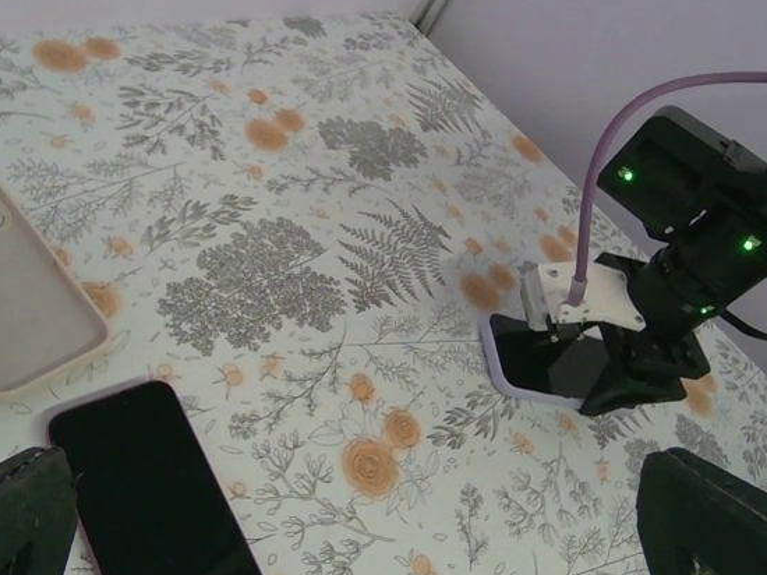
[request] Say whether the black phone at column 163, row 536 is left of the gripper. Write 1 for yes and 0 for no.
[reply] 1
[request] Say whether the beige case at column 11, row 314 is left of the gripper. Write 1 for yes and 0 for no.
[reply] 1
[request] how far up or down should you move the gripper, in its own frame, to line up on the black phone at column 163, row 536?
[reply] 183 mm down
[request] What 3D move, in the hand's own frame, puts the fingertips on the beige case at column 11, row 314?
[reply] 197 mm left, 101 mm down, 226 mm forward
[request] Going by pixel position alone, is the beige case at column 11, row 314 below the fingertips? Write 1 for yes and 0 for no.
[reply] 0
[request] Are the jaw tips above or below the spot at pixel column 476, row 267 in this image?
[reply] below
